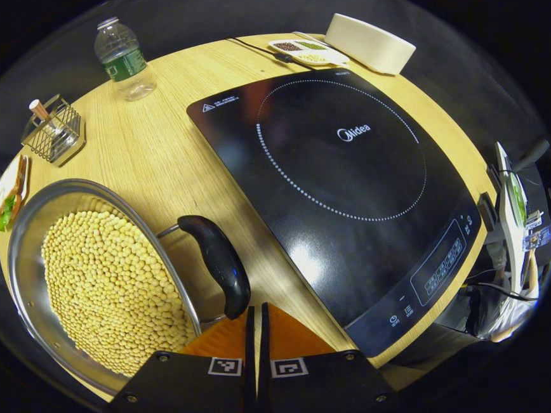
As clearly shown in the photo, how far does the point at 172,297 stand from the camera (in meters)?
0.145

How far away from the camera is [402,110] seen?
218 mm

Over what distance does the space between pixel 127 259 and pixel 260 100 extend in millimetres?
225

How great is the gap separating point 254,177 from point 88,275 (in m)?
0.208

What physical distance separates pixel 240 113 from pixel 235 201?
9.9 cm

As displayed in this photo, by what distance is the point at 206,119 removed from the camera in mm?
171

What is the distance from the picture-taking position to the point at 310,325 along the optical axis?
16.1 centimetres

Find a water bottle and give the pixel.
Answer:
[123,58]

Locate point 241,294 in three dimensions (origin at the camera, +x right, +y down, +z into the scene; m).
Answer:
(-0.018, 0.057, 0.104)

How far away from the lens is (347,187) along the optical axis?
0.526 ft

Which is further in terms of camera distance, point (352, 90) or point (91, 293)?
point (352, 90)

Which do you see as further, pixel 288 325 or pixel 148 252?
pixel 148 252

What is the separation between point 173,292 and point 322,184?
16.4cm

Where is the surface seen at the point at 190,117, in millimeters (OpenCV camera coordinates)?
(-81, -103, 171)

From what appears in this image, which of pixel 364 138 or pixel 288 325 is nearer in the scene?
pixel 288 325

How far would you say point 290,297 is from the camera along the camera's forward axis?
0.550 feet

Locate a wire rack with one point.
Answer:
(54, 132)

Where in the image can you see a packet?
(12,191)

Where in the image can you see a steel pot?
[32,261]

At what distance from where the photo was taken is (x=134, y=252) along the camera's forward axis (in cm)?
15.1

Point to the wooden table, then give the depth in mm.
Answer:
(160,146), 205 mm

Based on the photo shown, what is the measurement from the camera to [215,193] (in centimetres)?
19.2

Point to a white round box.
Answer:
[370, 41]
